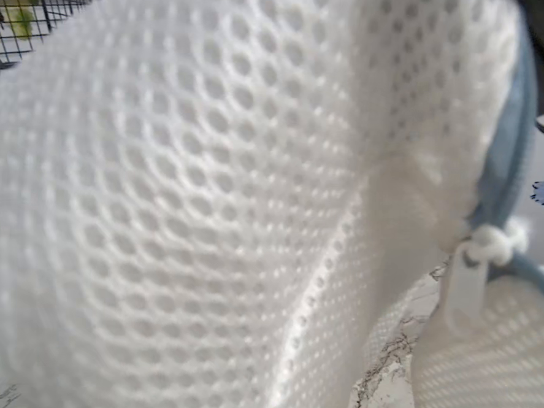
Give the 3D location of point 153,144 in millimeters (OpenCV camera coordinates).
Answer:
(-14, -6, 51)

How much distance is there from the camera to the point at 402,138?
2.45 inches

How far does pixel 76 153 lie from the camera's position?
54mm

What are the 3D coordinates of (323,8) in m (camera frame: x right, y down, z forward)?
(0.006, -0.020, 0.051)

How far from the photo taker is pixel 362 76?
0.056m

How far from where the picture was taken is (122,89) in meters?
0.053

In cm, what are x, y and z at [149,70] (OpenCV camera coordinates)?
(-1.4, -1.4, 5.3)

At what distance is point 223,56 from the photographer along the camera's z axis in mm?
51

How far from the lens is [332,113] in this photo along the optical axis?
5.7 centimetres

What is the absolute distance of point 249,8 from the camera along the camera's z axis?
0.051 meters

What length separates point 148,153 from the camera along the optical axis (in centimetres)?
5.1

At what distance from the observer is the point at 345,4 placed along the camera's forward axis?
5.2 centimetres
